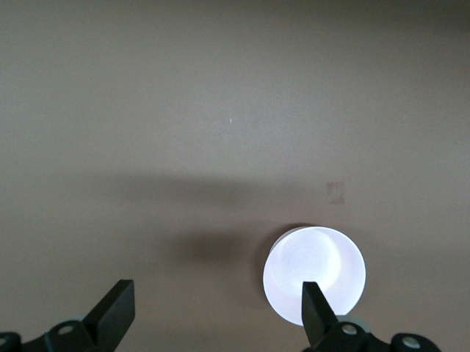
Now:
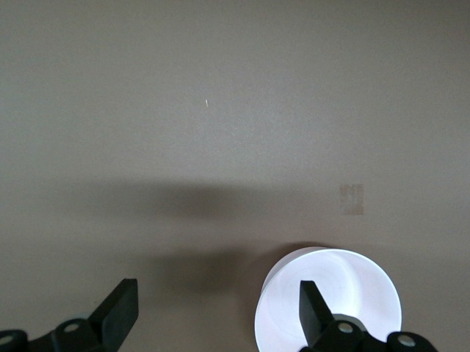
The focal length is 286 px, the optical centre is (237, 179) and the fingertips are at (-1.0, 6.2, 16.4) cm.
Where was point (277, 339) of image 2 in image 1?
[280, 293]
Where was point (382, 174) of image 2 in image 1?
[359, 174]
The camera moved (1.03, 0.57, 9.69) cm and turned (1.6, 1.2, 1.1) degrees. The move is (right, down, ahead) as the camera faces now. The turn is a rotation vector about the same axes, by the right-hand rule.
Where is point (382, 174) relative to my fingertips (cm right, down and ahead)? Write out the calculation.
In image 1: (359, 174)
Lens distortion: small
Without the rotation = (359, 174) rotated by (-1.6, -1.2, -1.1) degrees = (352, 180)
Shift in x = 352 − 382 = -30 px
Pixels from centre = 352 − 237 = 115 px
Depth = (focal length × move right − pixels from centre × move ahead) / shift = (286 × 1.03 − 115 × 9.69) / (-30) = (294.58 − 1114.35) / (-30) = -819.77 / (-30) = 27.3 cm
Right of the camera = (x − centre x) × depth / focal length = (382 − 237) × 27.3 / 286 = 13.8 cm
Down from the camera = (y − centre y) × depth / focal length = (174 − 179) × 27.3 / 286 = -0.5 cm
Offset = (right, down, depth) − fingertips = (13.8, -0.5, 27.3) − (-1.0, 6.2, 16.4) = (14.8, -6.7, 10.9) cm
If I closed now, would that point be between the fingertips? no
